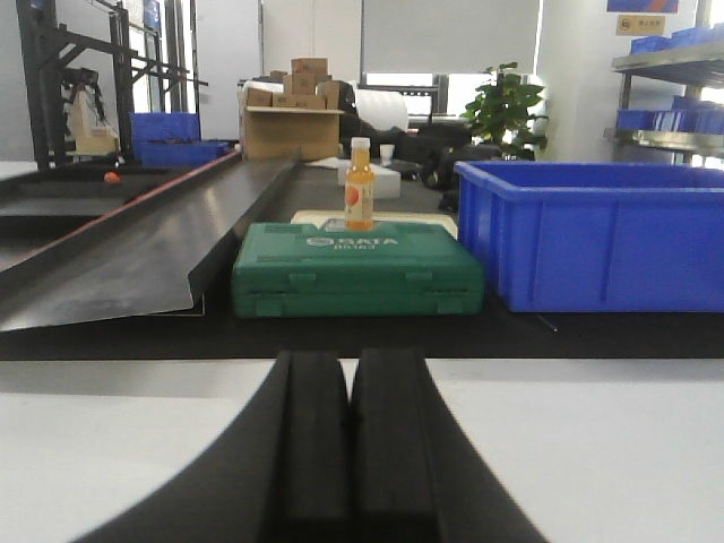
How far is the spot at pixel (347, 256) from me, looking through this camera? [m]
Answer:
About 0.783 metres.
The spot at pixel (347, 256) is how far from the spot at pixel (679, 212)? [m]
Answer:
About 0.440 metres.
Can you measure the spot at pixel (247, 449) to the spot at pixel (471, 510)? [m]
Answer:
About 0.032 metres.
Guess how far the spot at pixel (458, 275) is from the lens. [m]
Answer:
About 0.752 metres.
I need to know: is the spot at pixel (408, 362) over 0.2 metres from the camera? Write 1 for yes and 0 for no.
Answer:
0
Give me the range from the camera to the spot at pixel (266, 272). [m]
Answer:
About 0.731 metres.
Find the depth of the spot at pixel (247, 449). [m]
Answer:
About 0.082 metres.
